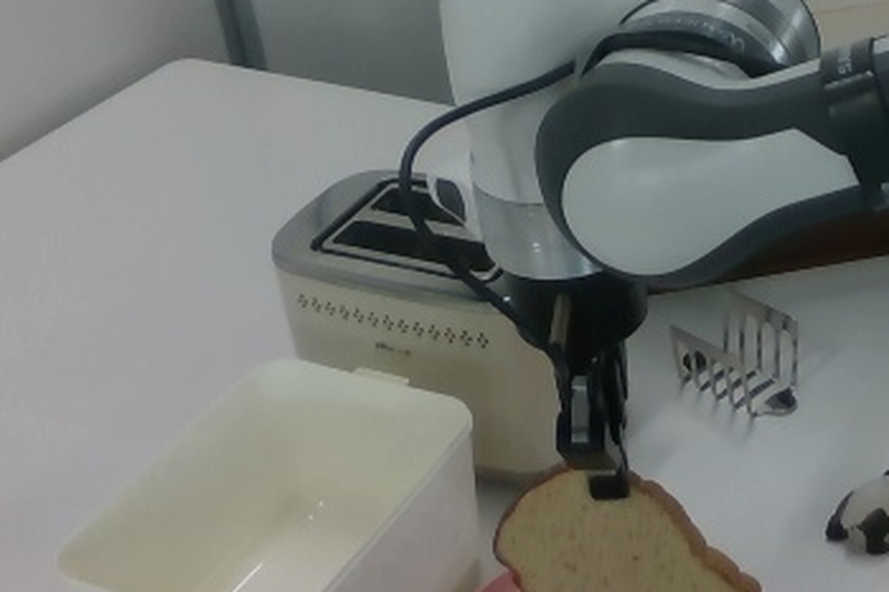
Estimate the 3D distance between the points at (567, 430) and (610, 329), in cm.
6.1
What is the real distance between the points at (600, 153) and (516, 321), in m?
0.220
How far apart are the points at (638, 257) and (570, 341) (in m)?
0.177
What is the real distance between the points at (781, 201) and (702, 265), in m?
0.047
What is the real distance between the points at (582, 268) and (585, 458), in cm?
12.1
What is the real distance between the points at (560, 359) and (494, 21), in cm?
20.1
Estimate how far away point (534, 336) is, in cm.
81.8
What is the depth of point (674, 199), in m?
0.623
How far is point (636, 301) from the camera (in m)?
0.820
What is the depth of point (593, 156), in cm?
62.6
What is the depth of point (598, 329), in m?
0.808
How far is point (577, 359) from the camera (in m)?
0.817
